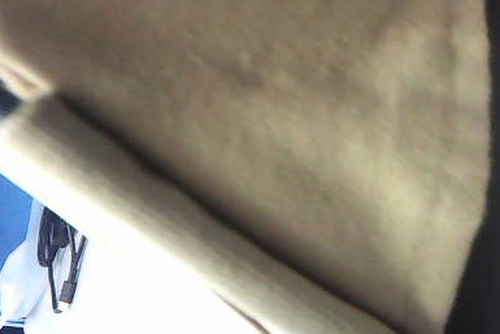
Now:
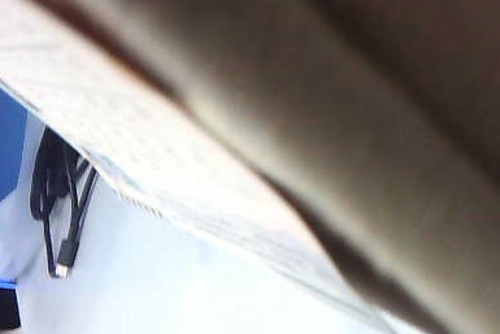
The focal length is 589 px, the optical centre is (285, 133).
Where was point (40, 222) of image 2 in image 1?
[46, 268]
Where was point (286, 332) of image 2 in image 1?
[209, 326]
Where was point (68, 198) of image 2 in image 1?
[68, 247]
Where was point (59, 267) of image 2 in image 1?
[61, 303]
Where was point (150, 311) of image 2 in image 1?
[129, 328]
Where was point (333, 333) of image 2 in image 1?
[231, 322]
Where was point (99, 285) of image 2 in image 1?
[93, 314]
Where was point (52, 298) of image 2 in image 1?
[56, 330]
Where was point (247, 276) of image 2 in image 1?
[189, 294]
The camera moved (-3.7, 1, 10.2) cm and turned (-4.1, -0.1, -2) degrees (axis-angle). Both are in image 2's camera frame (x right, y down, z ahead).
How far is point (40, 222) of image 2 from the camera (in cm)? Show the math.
In image 1: (46, 268)
Lens distortion: small
With the camera's turn undone = (46, 268) rotated by (4.1, 0.1, 2) degrees = (47, 216)
Shift in x = 47 - 40 = 7 px, too small to triangulate
Estimated depth ≈ 46.9 cm
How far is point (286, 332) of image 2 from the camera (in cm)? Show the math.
In image 1: (209, 326)
Lens distortion: small
With the camera's turn undone = (209, 326) rotated by (4.1, 0.1, 2) degrees = (206, 278)
Shift in x = 206 - 286 = -80 px
Pixels from centre = 206 - 285 = -79 px
Depth = (focal length × move right - pixels from centre × move ahead) / shift = (589 × (-3.7) - (-79) × 10.2) / (-80) = (-2179.3 - (-805.8)) / (-80) = -1373.5 / (-80) = 17.2 cm
